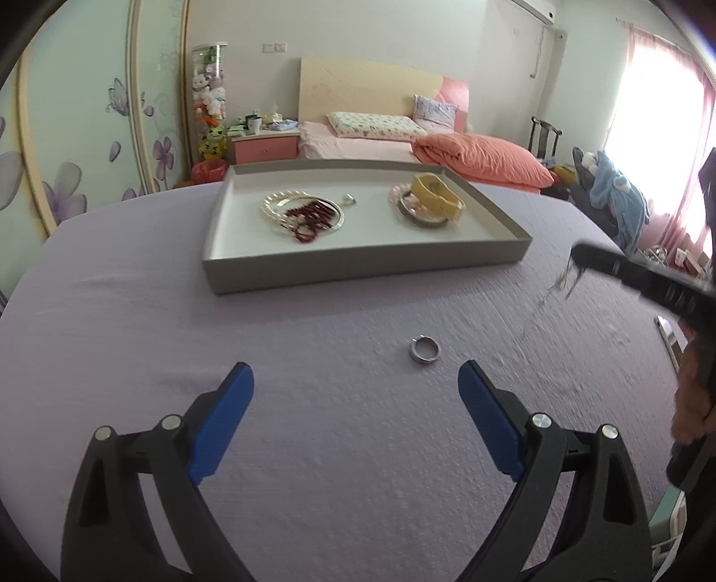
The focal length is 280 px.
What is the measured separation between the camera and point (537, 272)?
28.1 centimetres

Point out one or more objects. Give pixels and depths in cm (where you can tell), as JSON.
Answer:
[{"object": "chain", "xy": [559, 281]}, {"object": "motion-blurred dark bar", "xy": [577, 257], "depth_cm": 14.5}, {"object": "bench", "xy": [134, 323], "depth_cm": 16.7}, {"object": "silver ring", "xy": [425, 349]}, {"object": "tray", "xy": [358, 268], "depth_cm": 22.0}]

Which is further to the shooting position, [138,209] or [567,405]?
[138,209]

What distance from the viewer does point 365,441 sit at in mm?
139

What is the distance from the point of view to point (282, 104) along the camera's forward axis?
1.694 metres

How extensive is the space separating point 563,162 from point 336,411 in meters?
3.229

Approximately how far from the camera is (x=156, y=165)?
113.4 cm

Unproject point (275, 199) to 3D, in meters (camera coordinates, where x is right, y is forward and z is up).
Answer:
(-0.098, 0.309, 0.112)

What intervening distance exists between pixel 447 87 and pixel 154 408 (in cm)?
267.5

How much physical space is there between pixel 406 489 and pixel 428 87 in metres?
2.553

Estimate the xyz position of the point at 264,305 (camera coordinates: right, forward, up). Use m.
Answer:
(-0.070, 0.199, -0.010)

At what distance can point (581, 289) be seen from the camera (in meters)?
0.274

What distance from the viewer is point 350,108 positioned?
5.928 ft

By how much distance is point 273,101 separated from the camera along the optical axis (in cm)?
165.3

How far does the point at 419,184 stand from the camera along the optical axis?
1.046 feet

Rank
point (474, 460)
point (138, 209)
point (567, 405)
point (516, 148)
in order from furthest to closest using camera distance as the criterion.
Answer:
point (516, 148) → point (138, 209) → point (567, 405) → point (474, 460)

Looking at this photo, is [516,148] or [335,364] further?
[516,148]

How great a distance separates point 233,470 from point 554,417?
0.720 ft
